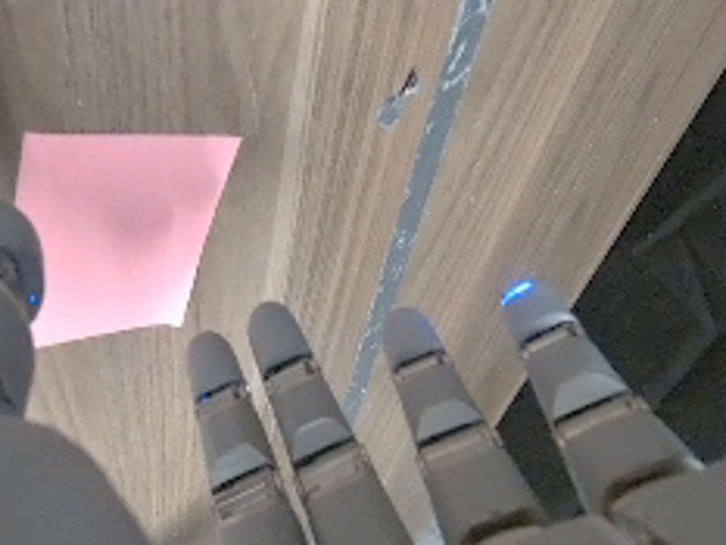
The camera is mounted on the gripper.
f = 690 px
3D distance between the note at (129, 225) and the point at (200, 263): 4 cm
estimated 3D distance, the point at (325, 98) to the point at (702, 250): 39 cm
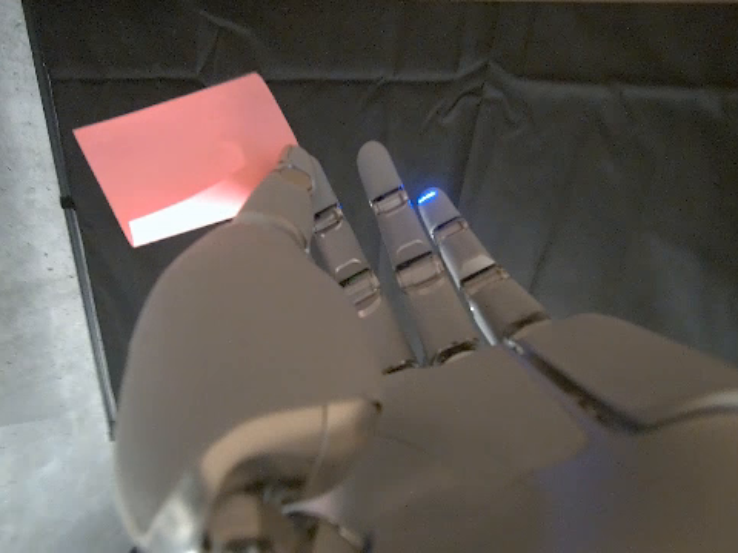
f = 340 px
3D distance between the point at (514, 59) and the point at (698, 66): 16 cm
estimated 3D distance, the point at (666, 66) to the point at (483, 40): 17 cm
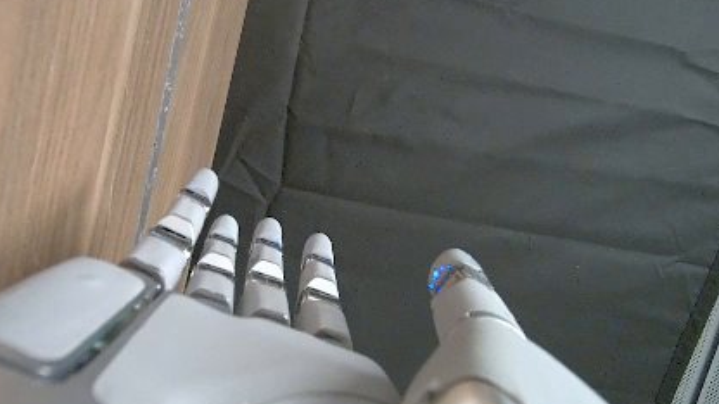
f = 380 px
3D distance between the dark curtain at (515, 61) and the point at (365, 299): 40 cm
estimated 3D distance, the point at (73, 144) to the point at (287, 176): 41 cm
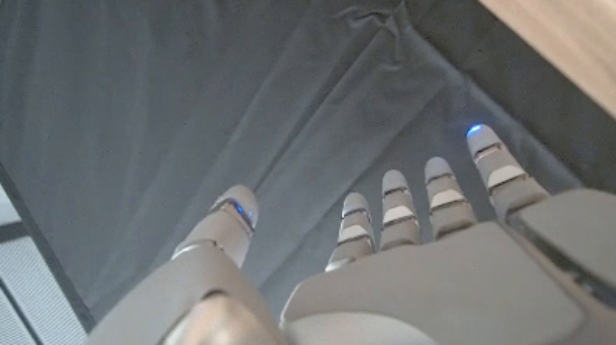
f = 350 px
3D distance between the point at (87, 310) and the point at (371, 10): 75 cm
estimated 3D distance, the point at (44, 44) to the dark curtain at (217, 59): 45 cm
